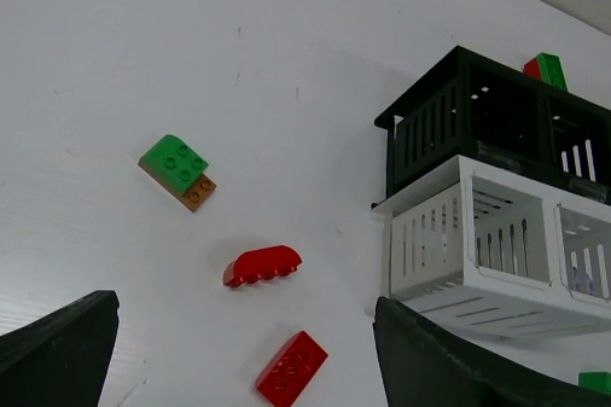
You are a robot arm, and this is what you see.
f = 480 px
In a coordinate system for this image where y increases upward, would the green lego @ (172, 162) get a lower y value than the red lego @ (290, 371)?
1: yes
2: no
2
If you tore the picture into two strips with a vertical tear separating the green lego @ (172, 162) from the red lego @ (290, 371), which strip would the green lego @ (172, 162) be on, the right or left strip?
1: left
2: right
1
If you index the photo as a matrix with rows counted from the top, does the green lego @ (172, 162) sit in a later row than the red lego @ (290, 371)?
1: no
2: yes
1
